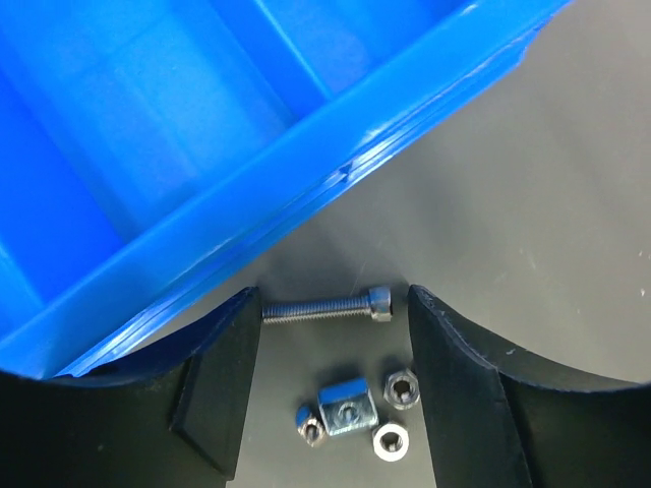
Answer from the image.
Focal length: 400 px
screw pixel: (326, 308)
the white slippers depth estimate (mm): Not visible.
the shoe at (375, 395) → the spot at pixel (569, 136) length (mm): No shoe in view.
